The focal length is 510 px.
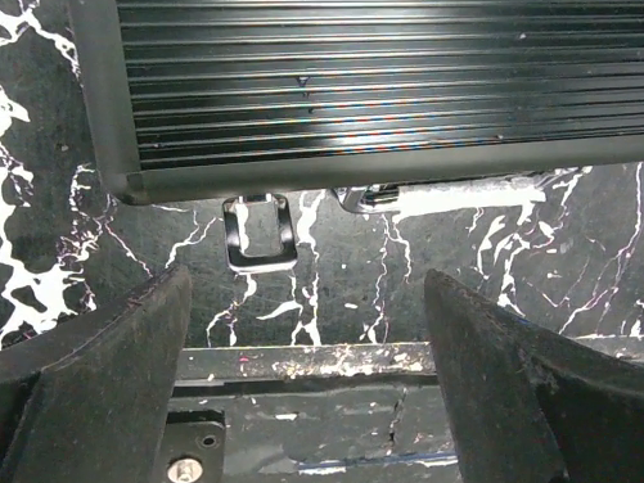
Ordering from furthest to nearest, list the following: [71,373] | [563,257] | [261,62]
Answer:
[563,257] → [261,62] → [71,373]

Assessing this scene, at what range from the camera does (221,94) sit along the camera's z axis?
15.0cm

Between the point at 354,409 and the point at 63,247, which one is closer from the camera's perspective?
the point at 63,247

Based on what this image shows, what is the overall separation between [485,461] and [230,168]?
109 millimetres

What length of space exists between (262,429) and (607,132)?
245mm

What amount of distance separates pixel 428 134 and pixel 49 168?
6.18 inches

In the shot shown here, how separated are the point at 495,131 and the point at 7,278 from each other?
0.22 meters

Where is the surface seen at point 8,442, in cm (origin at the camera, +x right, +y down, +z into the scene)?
(-3.8, 2.4, 6.1)

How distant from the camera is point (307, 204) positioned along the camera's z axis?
0.808 ft

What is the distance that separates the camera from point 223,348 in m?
0.27

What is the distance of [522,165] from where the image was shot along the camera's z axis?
190mm

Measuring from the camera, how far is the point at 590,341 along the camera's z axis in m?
0.34

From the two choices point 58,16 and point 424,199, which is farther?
point 424,199

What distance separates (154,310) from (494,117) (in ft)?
0.43

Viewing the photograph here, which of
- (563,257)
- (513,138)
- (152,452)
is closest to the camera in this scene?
(152,452)

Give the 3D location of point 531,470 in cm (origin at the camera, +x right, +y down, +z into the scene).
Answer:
(3.3, 3.6, 8.1)

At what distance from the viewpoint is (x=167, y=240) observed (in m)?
0.24

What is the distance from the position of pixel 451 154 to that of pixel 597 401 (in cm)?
12.7

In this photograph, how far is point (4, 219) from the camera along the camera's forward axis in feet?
0.70

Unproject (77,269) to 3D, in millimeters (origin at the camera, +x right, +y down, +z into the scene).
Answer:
(-114, 13, 233)

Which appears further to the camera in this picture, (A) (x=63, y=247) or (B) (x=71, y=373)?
(A) (x=63, y=247)

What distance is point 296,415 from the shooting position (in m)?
0.31

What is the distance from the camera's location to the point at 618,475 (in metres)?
0.06
